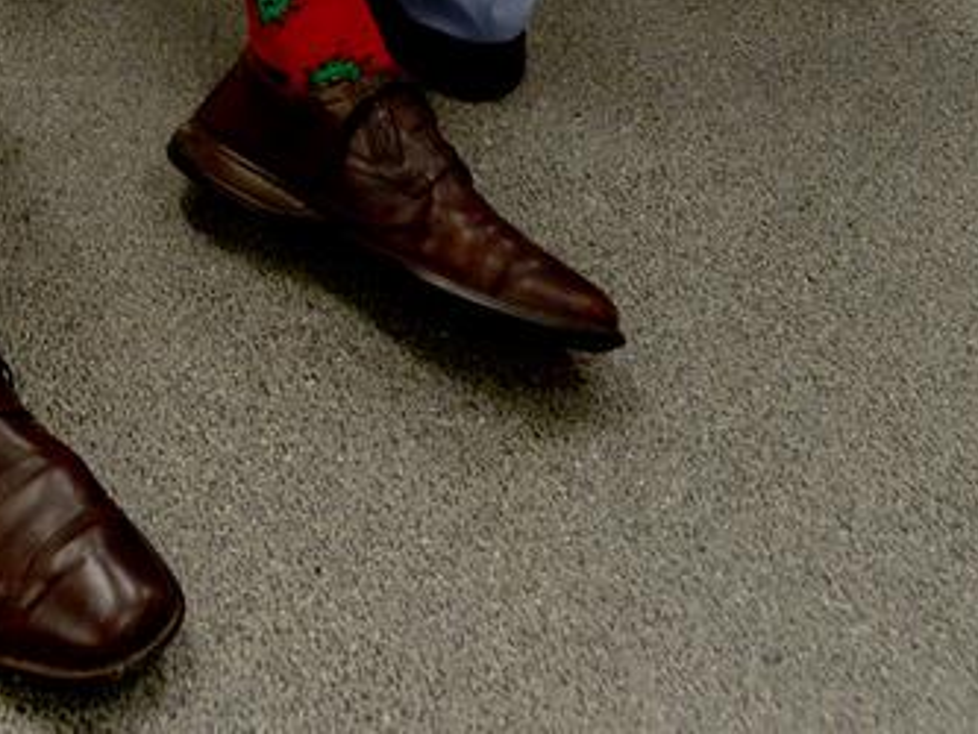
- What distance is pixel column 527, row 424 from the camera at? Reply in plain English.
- 111.7 cm, roughly.
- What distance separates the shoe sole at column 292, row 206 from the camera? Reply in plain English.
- The camera is 117.4 cm from the shoe sole at column 292, row 206.
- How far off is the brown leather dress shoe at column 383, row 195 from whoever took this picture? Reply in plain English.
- Approximately 114.3 cm.
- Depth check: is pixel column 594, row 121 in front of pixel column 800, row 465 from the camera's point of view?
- No
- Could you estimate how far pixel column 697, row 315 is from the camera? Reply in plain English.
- Approximately 118.2 cm.
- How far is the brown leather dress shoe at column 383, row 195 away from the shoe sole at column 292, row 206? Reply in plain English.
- I'd say 5.9 cm.
